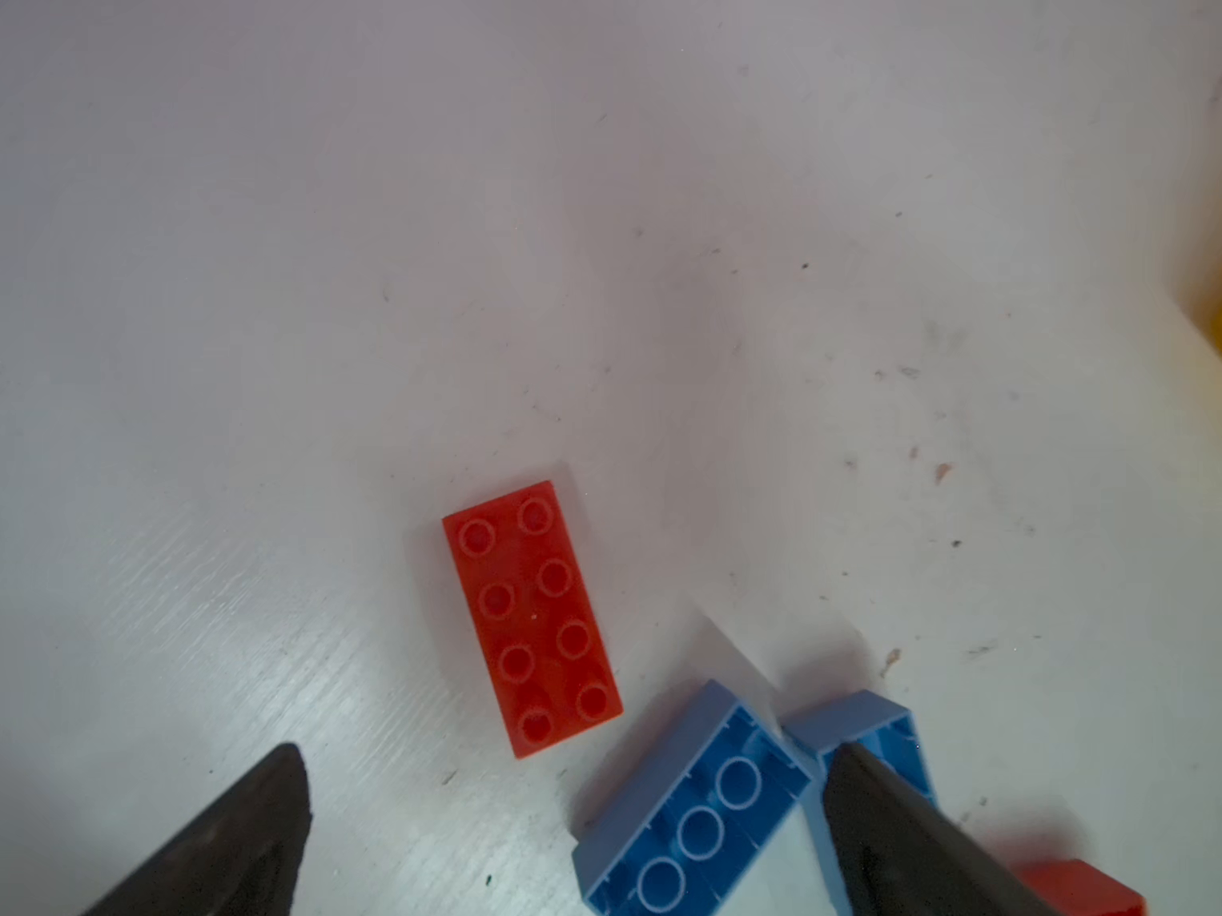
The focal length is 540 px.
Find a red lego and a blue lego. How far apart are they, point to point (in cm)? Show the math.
Red lego: pixel (516, 565), depth ~ 15.0 cm
Blue lego: pixel (677, 838), depth ~ 14.7 cm
Gap in the image plane ~ 8.2 cm
Depth gap = 15.0 - 14.7 = 0.3 cm
Distance = sqrt(gap in the image plane**2 + depth gap**2) = sqrt(8.2**2 + 0.3**2) = 8.2 cm
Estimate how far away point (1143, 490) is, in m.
0.203
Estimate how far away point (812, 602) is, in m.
0.179
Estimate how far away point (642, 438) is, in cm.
17.4
